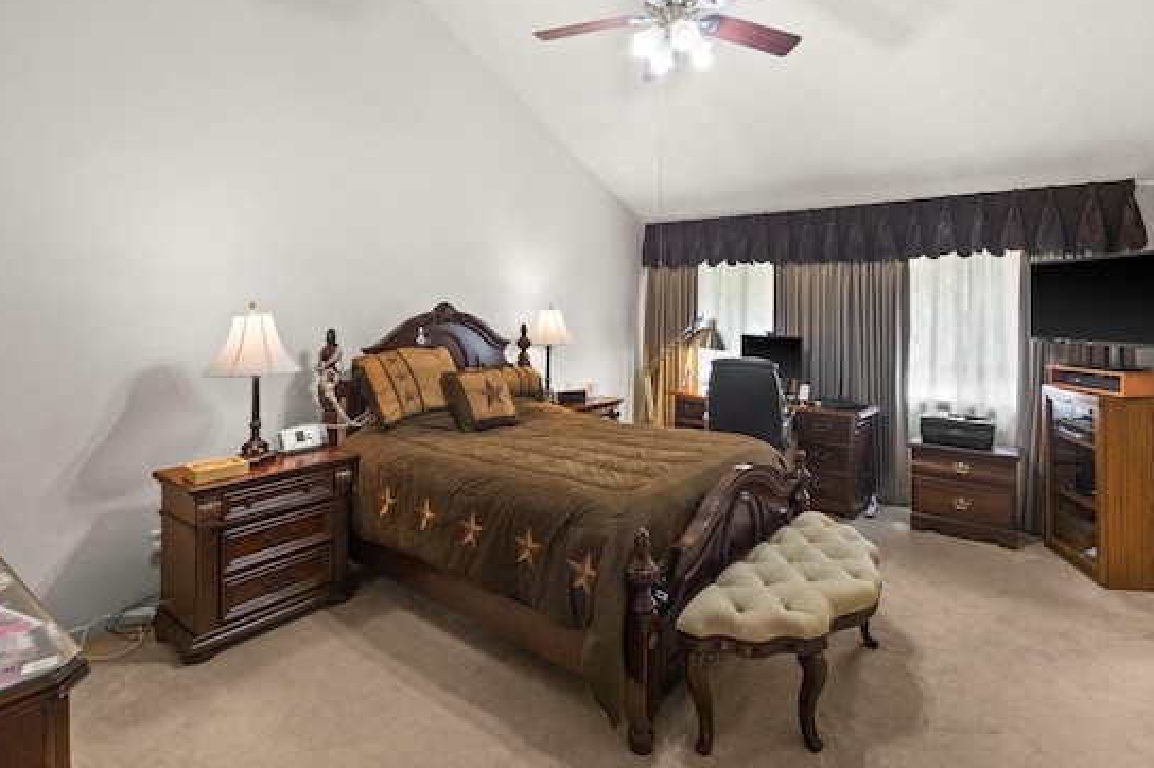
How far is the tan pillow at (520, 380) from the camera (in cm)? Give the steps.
Edges: (498, 369), (542, 397)
Physical span ≈ 34.3 cm
Apparent span = √((542 - 498)² + (397 - 369)²) = 52 px
Focal length ≈ 610 px
Depth = focal length · physical span / apparent span = 610 · 34.3 / 52 = 402.4 cm
